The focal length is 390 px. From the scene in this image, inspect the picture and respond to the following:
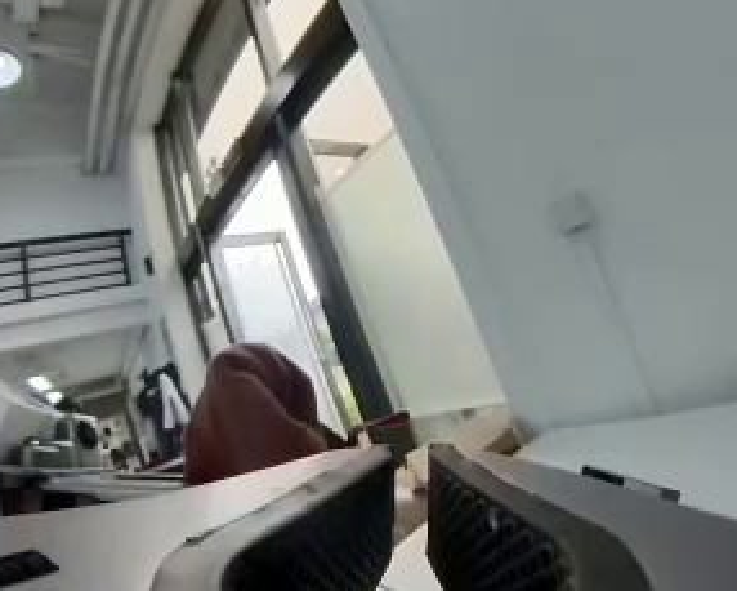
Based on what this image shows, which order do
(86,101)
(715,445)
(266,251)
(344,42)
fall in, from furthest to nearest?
(86,101) → (266,251) → (344,42) → (715,445)

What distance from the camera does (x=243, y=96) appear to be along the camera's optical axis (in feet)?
9.856

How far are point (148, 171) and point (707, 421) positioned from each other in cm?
552.4

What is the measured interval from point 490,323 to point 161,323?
426.3 centimetres

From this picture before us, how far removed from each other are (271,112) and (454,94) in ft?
5.289

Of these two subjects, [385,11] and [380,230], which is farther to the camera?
[380,230]

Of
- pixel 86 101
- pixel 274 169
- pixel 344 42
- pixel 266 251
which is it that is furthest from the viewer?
pixel 86 101

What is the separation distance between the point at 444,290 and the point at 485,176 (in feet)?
2.295

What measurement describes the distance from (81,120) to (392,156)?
528.2cm

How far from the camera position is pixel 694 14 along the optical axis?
50.3 cm

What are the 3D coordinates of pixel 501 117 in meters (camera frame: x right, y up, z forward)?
(0.337, 0.453, 0.894)

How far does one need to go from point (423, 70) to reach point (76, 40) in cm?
477.3

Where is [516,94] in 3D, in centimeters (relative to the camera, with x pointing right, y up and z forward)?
(36.6, 49.9, 84.8)

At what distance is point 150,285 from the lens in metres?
4.402

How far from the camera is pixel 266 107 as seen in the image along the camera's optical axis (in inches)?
89.39

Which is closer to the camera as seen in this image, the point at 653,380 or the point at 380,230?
the point at 653,380

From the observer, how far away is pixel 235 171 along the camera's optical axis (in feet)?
9.235

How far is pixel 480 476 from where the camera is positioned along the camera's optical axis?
90 millimetres

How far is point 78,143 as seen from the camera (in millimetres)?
4552

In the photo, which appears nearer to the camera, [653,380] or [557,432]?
[653,380]

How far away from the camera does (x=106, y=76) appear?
3.746 metres

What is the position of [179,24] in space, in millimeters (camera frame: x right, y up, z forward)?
(-2084, 2827, 3393)

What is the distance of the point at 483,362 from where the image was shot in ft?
4.953
